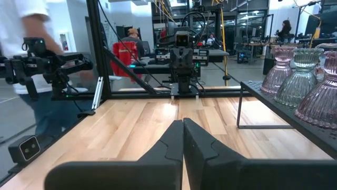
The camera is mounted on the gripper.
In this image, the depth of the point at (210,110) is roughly 617 millimetres.
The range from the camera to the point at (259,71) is 3451 millimetres.
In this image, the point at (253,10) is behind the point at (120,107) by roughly 3336 millimetres.
